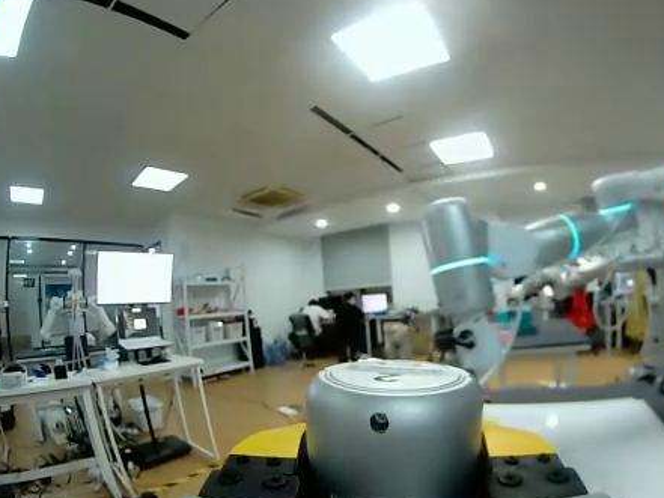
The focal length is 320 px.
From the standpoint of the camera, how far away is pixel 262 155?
3.302 meters

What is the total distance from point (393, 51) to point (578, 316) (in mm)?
3800

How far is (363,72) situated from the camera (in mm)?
2082

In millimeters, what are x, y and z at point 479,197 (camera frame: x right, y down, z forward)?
(2188, -827, 4432)

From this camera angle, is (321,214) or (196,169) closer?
(196,169)

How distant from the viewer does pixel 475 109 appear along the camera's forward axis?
95.92 inches

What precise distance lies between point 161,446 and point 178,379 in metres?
2.589

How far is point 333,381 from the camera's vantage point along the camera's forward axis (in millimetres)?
79

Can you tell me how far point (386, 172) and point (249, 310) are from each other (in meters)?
3.104

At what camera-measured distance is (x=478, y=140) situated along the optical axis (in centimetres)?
297.3

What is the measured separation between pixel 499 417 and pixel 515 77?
2419mm

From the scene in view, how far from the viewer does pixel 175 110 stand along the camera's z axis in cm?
224.9

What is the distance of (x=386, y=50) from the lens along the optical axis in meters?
1.738

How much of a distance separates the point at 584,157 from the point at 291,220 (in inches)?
175.50

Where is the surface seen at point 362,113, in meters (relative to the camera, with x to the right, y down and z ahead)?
(0.216, -1.199, 2.636)

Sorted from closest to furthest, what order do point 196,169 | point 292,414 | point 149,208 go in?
point 292,414, point 196,169, point 149,208

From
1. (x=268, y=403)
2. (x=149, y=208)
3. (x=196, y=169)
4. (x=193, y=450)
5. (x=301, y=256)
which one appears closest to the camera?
(x=193, y=450)

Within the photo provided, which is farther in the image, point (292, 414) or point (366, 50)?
point (292, 414)

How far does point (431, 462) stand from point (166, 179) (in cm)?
405.2

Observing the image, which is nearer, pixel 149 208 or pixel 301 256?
pixel 149 208

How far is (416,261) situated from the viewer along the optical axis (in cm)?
500.9

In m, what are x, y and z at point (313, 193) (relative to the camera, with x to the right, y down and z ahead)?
(-0.274, -0.800, 4.561)

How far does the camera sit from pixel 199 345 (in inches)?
161.88
